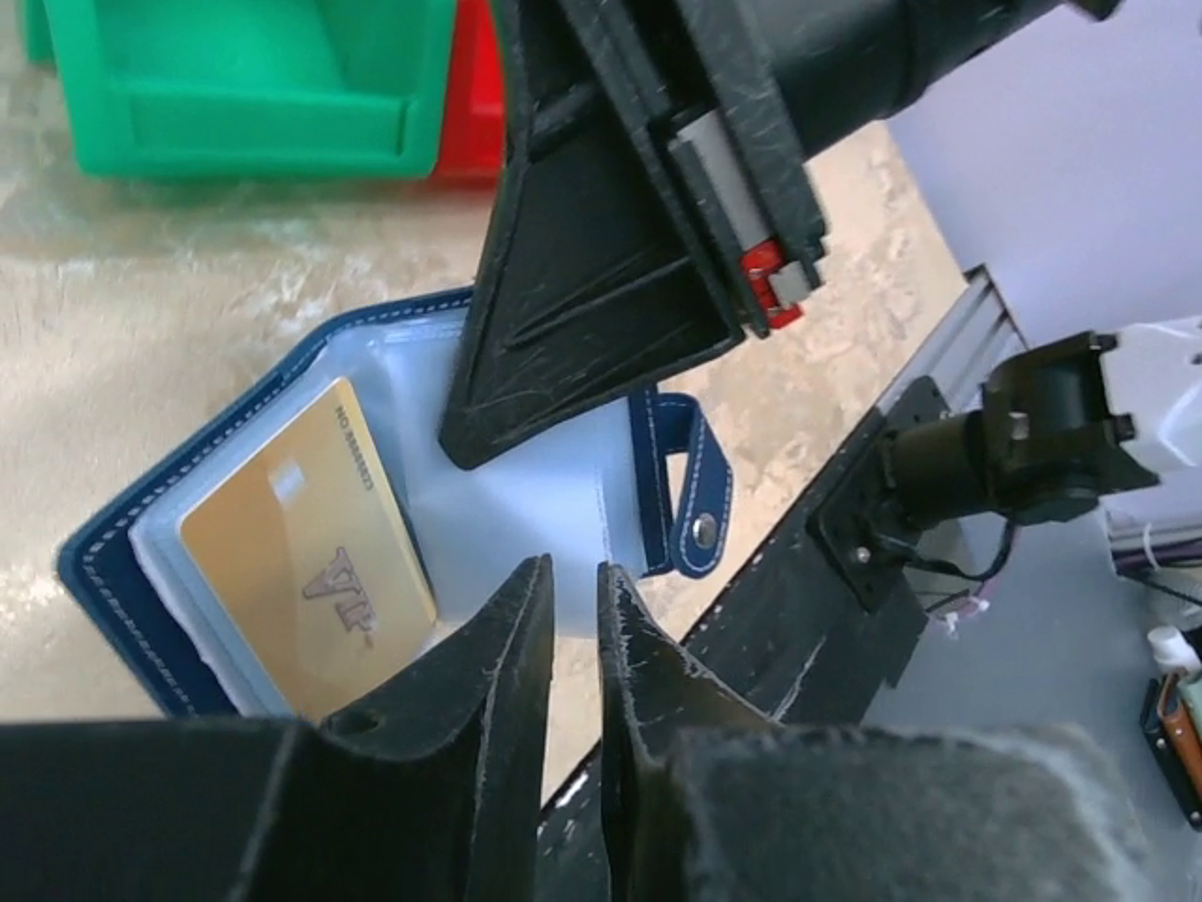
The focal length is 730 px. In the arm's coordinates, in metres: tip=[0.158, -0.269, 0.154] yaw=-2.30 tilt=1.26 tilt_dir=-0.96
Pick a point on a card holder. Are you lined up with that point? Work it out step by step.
Card holder: at (477, 521)
Where the gripper would land if lowered vertically: (431, 615)
Error right in the picture ≈ 0.002 m
Error up in the picture ≈ 0.023 m
Picture right, in the arm's axes = (cos(yaw), sin(yaw)) = (cos(-2.30), sin(-2.30)) = (-0.666, -0.746)
Picture up, in the arm's axes = (-sin(yaw), cos(yaw)) = (0.746, -0.666)
Move = error right × picture right + error up × picture up = 0.002 × (-0.666, -0.746) + 0.023 × (0.746, -0.666) = (0.016, -0.017) m
New position = tip + move = (0.158, -0.269) + (0.016, -0.017) = (0.174, -0.286) m
Length of the move = √(0.016² + (-0.017)²) = 0.023 m
Lined up (within 0.02 m)? 0.023 ≥ 0.02, so no
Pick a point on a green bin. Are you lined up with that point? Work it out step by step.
Green bin: at (177, 85)
Where the gripper would land if lowered vertically: (431, 615)
Error right in the picture ≈ -0.088 m
Error up in the picture ≈ 0.155 m
Picture right, in the arm's axes = (cos(yaw), sin(yaw)) = (cos(-2.30), sin(-2.30)) = (-0.666, -0.746)
Picture up, in the arm's axes = (-sin(yaw), cos(yaw)) = (0.746, -0.666)
Move = error right × picture right + error up × picture up = -0.088 × (-0.666, -0.746) + 0.155 × (0.746, -0.666) = (0.174, -0.038) m
New position = tip + move = (0.158, -0.269) + (0.174, -0.038) = (0.332, -0.307) m
Length of the move = √(0.174² + (-0.038)²) = 0.178 m
Lined up (within 0.02 m)? 0.178 ≥ 0.02, so no
